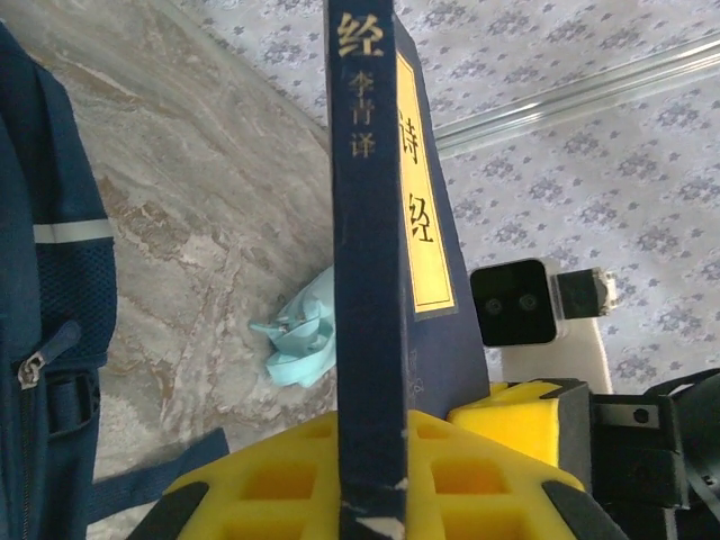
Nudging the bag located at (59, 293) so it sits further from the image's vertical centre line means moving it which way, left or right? left
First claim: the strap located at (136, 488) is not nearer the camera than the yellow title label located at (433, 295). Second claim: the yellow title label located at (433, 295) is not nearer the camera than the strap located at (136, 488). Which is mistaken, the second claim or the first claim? the second claim
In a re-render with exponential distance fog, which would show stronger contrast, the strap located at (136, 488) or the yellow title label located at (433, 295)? the yellow title label
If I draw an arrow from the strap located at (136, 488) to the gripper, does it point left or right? right
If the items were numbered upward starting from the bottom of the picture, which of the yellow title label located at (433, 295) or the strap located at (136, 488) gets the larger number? the yellow title label
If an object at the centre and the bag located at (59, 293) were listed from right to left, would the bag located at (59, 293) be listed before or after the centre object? after
